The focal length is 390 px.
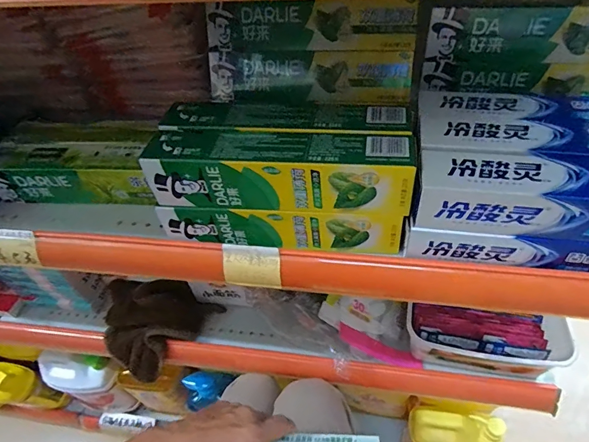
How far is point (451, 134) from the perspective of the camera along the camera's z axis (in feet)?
1.07

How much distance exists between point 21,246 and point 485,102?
1.608 feet

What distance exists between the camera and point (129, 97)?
2.017 feet

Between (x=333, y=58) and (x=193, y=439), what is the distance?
400 mm

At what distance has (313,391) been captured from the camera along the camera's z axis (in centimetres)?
59.5

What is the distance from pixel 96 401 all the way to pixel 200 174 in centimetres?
68.3

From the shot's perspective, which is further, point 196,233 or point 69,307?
point 69,307

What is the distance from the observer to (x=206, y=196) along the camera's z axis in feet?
1.22

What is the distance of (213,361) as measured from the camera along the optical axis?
0.65 m

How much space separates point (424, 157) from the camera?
31.3 centimetres

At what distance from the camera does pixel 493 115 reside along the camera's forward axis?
33.6cm

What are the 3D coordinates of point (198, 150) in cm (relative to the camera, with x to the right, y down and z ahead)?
(-8.5, -6.3, 35.1)

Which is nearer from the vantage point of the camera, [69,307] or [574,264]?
[574,264]

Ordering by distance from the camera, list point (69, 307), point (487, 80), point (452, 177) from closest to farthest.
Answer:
point (452, 177) → point (487, 80) → point (69, 307)

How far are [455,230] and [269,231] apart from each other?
0.17 m

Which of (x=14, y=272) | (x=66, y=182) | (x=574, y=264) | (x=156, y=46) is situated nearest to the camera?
(x=574, y=264)

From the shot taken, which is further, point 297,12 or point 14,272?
point 14,272

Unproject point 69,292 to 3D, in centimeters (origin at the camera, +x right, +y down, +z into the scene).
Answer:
(-36.8, 11.5, 68.0)

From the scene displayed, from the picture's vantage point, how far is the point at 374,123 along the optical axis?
344 mm

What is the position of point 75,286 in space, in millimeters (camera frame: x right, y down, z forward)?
(-357, 104, 676)

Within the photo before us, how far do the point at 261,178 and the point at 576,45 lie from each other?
0.32 metres

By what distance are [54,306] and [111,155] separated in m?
0.39

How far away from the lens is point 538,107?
33.6 cm
